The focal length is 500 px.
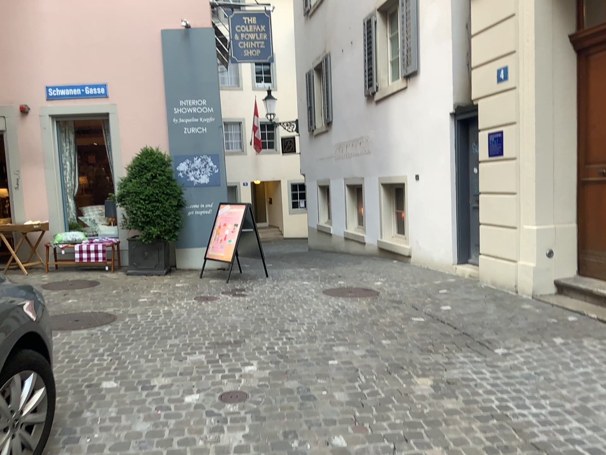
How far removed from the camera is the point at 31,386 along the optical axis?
7.54ft

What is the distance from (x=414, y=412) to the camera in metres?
2.87

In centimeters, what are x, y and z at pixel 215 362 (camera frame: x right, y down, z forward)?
(-58, 95, 357)

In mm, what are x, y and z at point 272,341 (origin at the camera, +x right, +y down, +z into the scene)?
(-205, 907, 4027)

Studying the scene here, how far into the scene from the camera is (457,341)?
13.3ft

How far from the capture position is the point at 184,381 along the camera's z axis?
3244 millimetres

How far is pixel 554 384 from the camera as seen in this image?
10.7 feet

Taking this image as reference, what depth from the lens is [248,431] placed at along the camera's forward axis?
2.64 metres

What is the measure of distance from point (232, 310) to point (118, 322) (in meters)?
1.05

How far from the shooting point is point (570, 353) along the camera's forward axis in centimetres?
376

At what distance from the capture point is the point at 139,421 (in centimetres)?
272

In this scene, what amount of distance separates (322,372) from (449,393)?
2.73 ft

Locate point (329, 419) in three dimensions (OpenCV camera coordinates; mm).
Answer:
(172, 1058, 2781)

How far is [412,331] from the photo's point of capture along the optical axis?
14.1 feet
